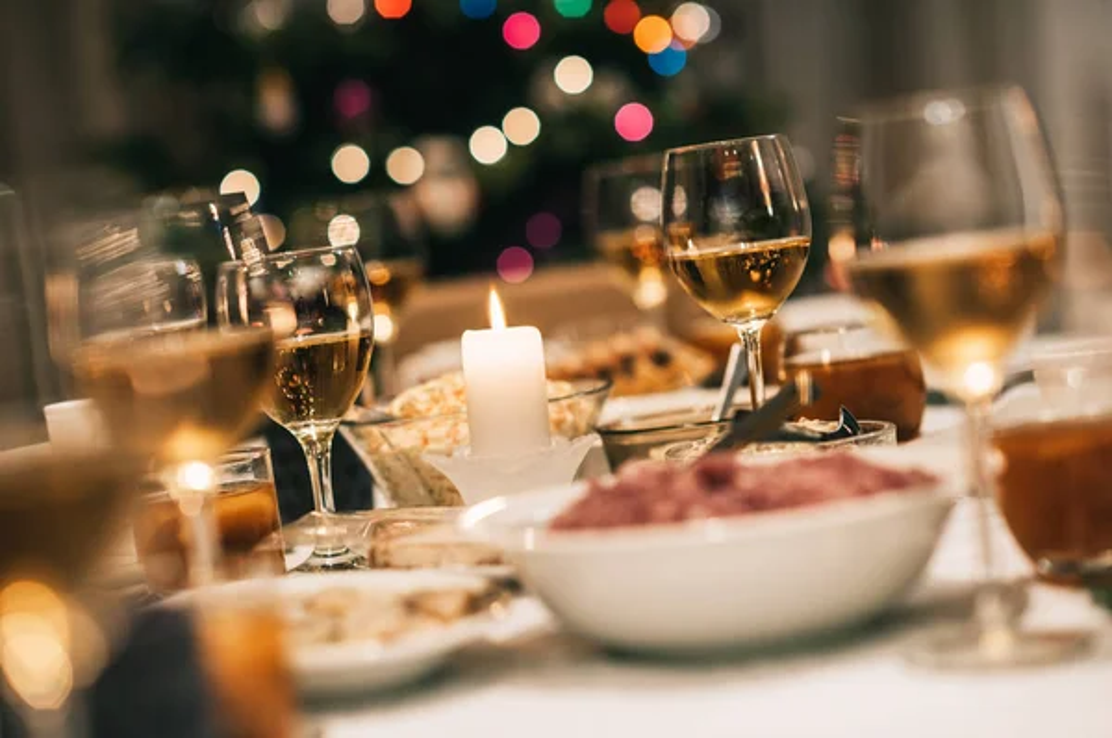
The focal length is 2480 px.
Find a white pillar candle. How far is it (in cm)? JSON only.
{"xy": [505, 388], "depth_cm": 147.5}
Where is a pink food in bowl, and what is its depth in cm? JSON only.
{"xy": [729, 490], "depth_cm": 107.7}
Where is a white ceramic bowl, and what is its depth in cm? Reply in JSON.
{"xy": [720, 568], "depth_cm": 102.7}
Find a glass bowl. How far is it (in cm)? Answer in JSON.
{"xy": [447, 438], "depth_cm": 160.8}
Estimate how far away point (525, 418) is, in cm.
147.9
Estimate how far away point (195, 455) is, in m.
1.200
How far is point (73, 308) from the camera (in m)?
1.154
